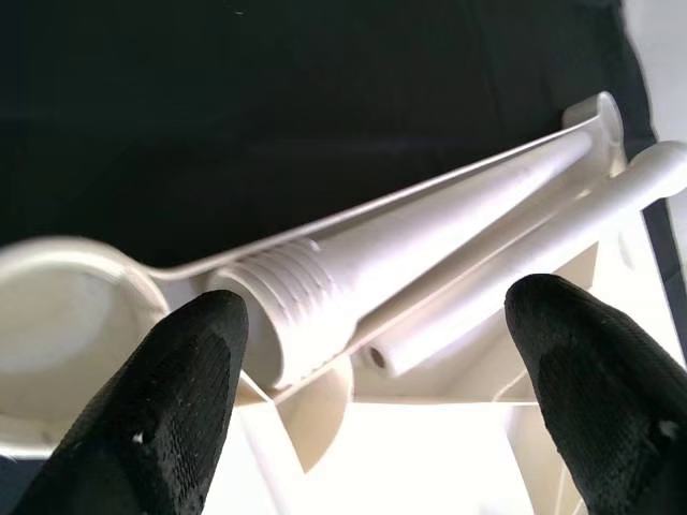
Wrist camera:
1. What is the true 3D distance from the spot at (486, 114) to the spot at (620, 369)? Reply in plain English.
Just about 11.3 inches.
2. What is the true 3D distance from the spot at (570, 132) to the spot at (166, 127)? Reply in plain English.
Just about 12.4 inches.
3. What is the true 3D distance from the spot at (210, 436) to the spot at (169, 399)? Reply in plain English.
Just about 0.7 inches.
4. Which one is more in the foreground, the spot at (123, 131) or the spot at (169, 399)? Reply in plain English.
The spot at (169, 399) is nearer the lens.
5. Which object lies further away from the lens, the spot at (620, 369) or the spot at (570, 132)? Reply in plain English.
The spot at (570, 132) is the farther one.
6. Which is further into the scene, the spot at (486, 114) or the spot at (166, 127)? Reply in plain English.
The spot at (486, 114) is farther.
7. What's the distance to the spot at (210, 436) from the camera position? Reply in plain English.
Close to 3.1 inches.
